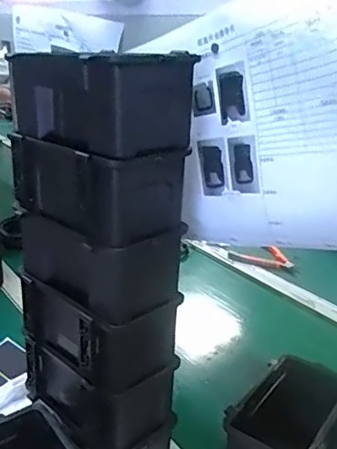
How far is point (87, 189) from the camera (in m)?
0.451
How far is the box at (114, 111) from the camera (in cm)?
47.1
